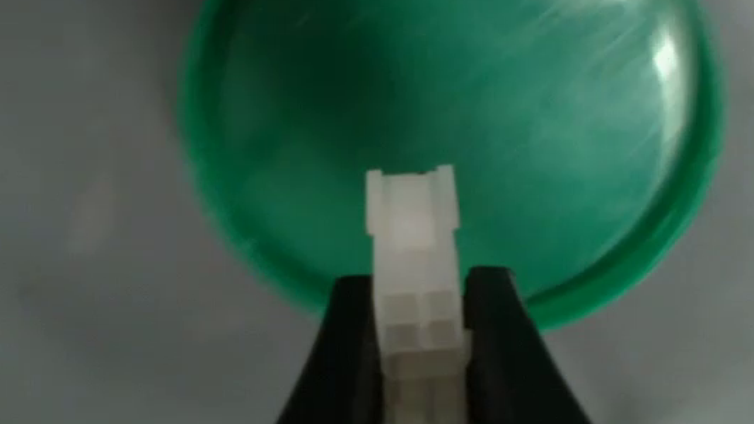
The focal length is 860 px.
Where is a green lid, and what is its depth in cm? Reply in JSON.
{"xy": [451, 75], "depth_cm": 13.3}
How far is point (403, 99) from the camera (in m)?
0.136
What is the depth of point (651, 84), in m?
0.131
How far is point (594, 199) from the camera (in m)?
0.142
